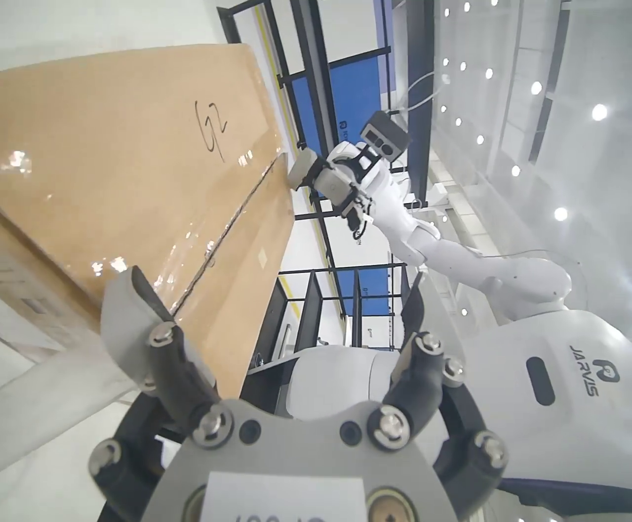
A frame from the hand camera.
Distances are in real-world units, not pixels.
the spot at (396, 234) / the spot at (378, 28) distance	8 ft
front-most of the spot at (380, 69), the spot at (504, 144)	the spot at (380, 69)
depth reading for the spot at (396, 234)	2 ft
